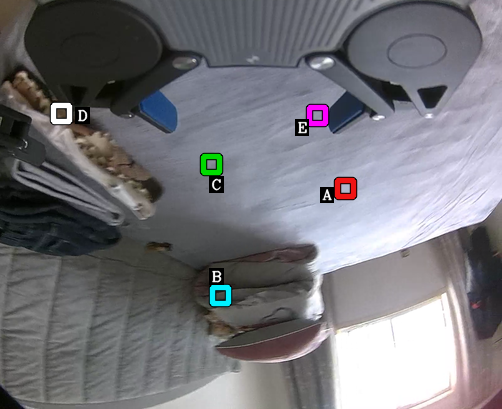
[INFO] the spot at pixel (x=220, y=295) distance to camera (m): 0.85
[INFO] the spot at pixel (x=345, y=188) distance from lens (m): 0.57
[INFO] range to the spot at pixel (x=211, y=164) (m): 0.44
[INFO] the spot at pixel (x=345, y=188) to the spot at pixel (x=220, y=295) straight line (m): 0.62
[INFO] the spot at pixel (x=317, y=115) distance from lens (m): 0.36
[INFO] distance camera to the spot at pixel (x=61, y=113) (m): 0.25
